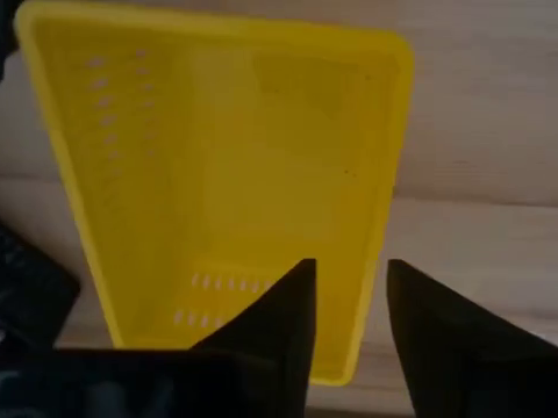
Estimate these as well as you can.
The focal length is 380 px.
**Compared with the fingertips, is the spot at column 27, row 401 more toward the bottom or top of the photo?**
bottom

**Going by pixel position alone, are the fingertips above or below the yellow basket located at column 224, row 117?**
below

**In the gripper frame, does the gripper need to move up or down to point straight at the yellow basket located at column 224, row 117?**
up

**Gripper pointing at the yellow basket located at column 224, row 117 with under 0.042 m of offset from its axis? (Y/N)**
N

